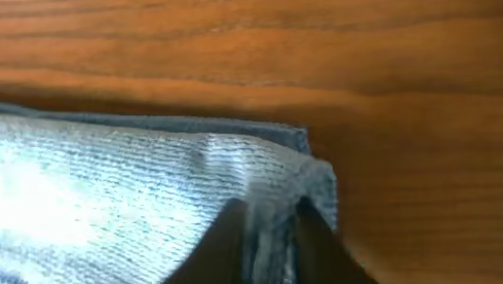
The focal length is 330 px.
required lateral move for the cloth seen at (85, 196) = Left
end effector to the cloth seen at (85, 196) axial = 23 mm
